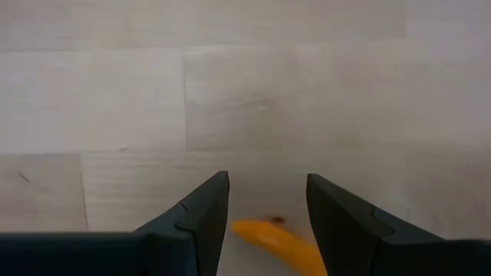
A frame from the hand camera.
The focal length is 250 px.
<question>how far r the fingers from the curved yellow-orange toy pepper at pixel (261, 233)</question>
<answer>approx. 0.024 m</answer>
